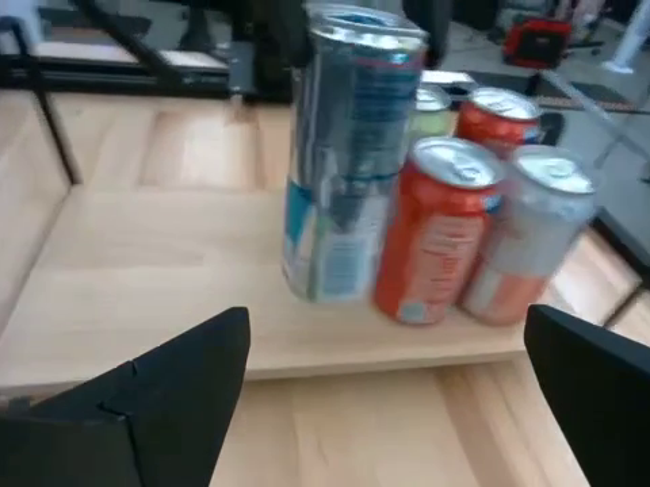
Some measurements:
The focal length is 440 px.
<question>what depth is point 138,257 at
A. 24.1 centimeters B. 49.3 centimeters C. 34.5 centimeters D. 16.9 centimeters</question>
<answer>C</answer>
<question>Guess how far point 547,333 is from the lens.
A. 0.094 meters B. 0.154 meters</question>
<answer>A</answer>
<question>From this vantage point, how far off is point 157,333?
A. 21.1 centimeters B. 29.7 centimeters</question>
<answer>B</answer>
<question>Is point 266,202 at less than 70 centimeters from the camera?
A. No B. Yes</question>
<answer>B</answer>
